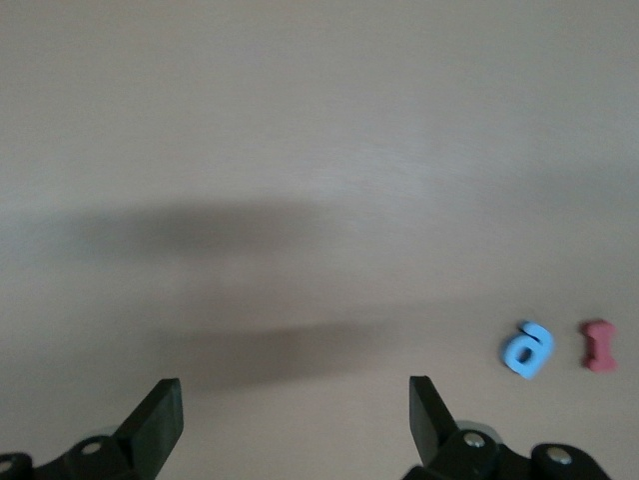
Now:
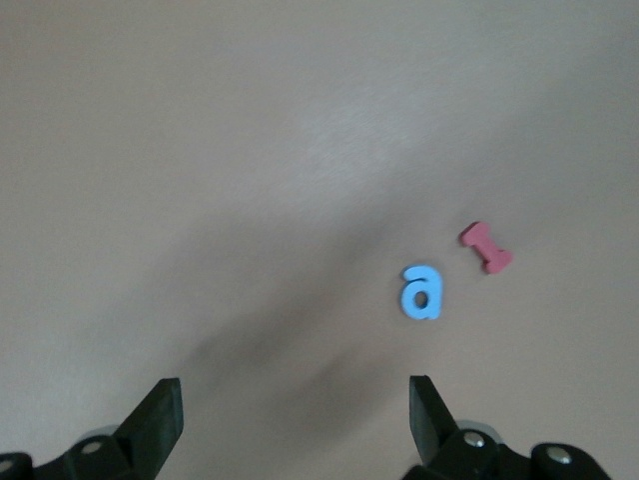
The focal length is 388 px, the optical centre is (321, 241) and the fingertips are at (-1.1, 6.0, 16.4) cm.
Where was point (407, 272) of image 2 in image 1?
[527, 325]
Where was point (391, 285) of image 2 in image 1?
[506, 328]
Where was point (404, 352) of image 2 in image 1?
[480, 389]
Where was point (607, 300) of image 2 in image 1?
out of view
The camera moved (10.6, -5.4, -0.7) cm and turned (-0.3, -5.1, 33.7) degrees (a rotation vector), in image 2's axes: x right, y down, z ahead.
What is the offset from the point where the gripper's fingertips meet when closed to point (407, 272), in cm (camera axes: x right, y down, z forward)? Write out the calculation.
Match in image 1: (527, 325)
Lens distortion: small
Corrected for the turn = (527, 325) rotated by (0.3, 5.1, -33.7) degrees = (584, 182)
Shift in x = 584 − 407 = 177 px
Pixels from centre = 584 − 321 = 263 px
Depth = (focal length × move right − pixels from centre × move ahead) / shift = (388 × 10.6 − 263 × (-0.7)) / 177 = (4112.8 − (-184.1)) / 177 = 4296.9 / 177 = 24.3 cm
Right of the camera = (x − centre x) × depth / focal length = (407 − 321) × 24.3 / 388 = 5.4 cm
Down from the camera = (y − centre y) × depth / focal length = (272 − 241) × 24.3 / 388 = 1.9 cm
Offset = (right, down, depth) − fingertips = (5.4, 1.9, 24.3) − (-1.1, 6.0, 16.4) = (6.5, -4.1, 7.9) cm
Is that point where the fingertips would close? no
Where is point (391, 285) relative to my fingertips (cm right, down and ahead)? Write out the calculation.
Match in image 1: (506, 328)
Lens distortion: small
Corrected for the turn = (506, 328) rotated by (0.3, 5.1, -33.7) degrees = (566, 197)
Shift in x = 566 − 391 = 175 px
Pixels from centre = 566 − 321 = 245 px
Depth = (focal length × move right − pixels from centre × move ahead) / shift = (388 × 10.6 − 245 × (-0.7)) / 175 = (4112.8 − (-171.5)) / 175 = 4284.3 / 175 = 24.5 cm
Right of the camera = (x − centre x) × depth / focal length = (391 − 321) × 24.5 / 388 = 4.4 cm
Down from the camera = (y − centre y) × depth / focal length = (285 − 241) × 24.5 / 388 = 2.8 cm
Offset = (right, down, depth) − fingertips = (4.4, 2.8, 24.5) − (-1.1, 6.0, 16.4) = (5.5, -3.2, 8.1) cm
Is that point where the fingertips would close? no
